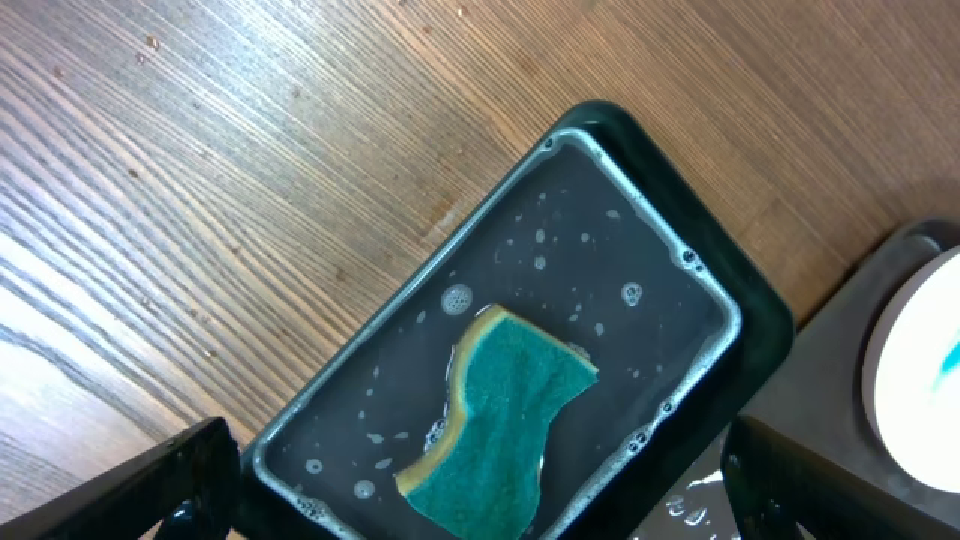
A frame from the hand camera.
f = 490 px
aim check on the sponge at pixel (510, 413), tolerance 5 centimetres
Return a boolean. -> False
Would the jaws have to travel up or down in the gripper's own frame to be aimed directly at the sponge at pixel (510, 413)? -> Down
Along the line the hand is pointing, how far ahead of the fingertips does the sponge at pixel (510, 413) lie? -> 12.4 centimetres
